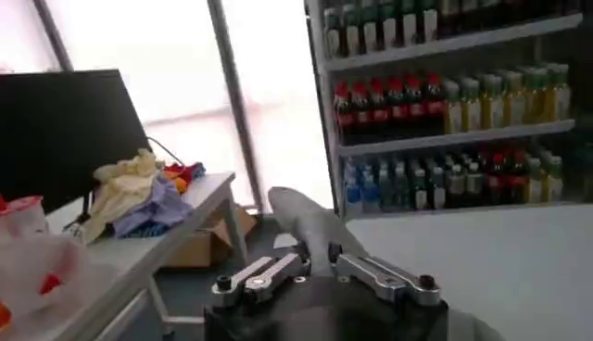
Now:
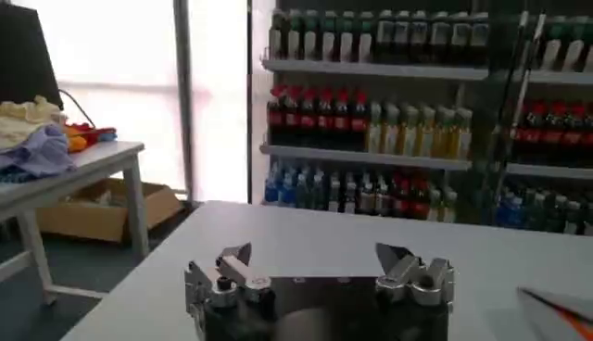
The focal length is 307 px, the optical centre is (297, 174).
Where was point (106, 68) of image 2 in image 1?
[161, 104]
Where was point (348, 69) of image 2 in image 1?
[415, 52]
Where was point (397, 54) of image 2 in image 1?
[467, 23]
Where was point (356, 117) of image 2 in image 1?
[433, 99]
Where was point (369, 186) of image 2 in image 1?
[456, 168]
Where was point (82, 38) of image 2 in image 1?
[135, 82]
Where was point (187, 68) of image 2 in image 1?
[236, 87]
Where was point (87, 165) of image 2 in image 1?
[201, 206]
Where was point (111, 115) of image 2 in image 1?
[173, 147]
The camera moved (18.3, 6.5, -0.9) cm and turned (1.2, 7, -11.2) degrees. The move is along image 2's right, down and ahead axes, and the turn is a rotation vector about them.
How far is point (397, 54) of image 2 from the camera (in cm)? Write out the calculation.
Same point in image 1: (467, 23)
Lens distortion: small
With the camera's turn undone = (467, 23) rotated by (-1.2, -7, 11.2) degrees = (443, 70)
Disparity in x = 443 - 397 = 46 px
Pixels from centre = 443 - 297 = 146 px
Depth = (focal length * move right - pixels from centre * move ahead) / disparity = (307 * 18.3 - 146 * (-0.9)) / 46 = (5618.1 - (-131.4)) / 46 = 5749.5 / 46 = 125.0 cm
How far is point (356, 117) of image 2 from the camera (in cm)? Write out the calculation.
Same point in image 1: (433, 99)
Lens distortion: small
With the camera's turn undone = (433, 99) rotated by (-1.2, -7, 11.2) degrees = (401, 132)
Disparity in x = 401 - 356 = 45 px
Pixels from centre = 401 - 297 = 104 px
Depth = (focal length * move right - pixels from centre * move ahead) / disparity = (307 * 18.3 - 104 * (-0.9)) / 45 = (5618.1 - (-93.6)) / 45 = 5711.7 / 45 = 126.9 cm
